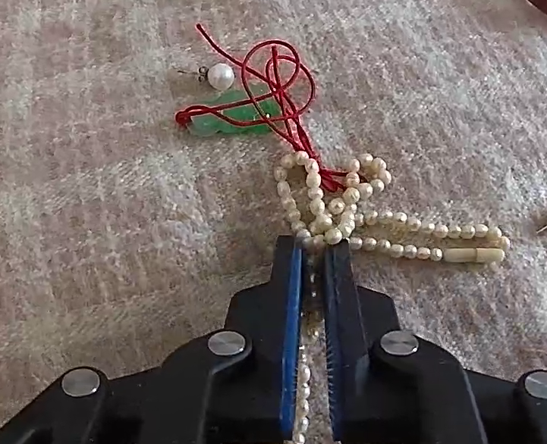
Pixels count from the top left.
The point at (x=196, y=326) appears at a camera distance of 0.12 m.
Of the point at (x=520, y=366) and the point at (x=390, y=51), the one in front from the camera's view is the point at (x=520, y=366).
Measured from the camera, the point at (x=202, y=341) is 0.08 m away.
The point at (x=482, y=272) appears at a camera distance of 0.13 m.
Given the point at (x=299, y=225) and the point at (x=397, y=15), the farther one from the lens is the point at (x=397, y=15).
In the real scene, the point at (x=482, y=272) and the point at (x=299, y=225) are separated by 0.06 m, point to point.
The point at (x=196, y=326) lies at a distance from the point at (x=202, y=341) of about 0.04 m.
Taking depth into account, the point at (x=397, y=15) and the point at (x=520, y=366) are 0.13 m apart.
